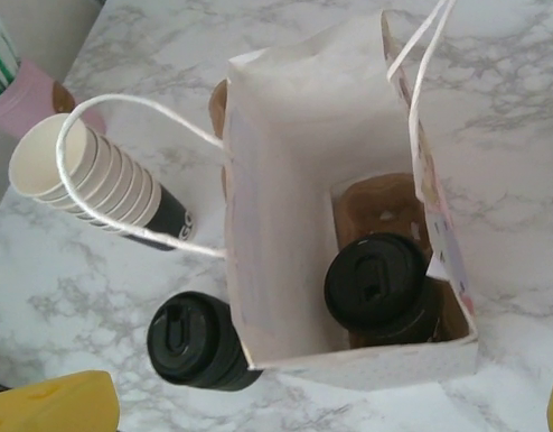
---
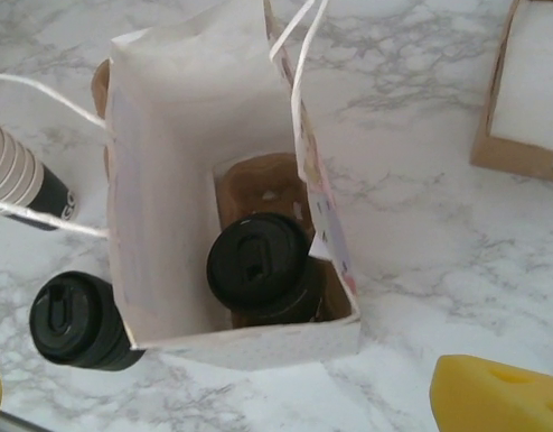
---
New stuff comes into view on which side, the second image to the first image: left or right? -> left
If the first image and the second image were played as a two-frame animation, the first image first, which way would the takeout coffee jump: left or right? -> left
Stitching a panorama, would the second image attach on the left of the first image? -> no
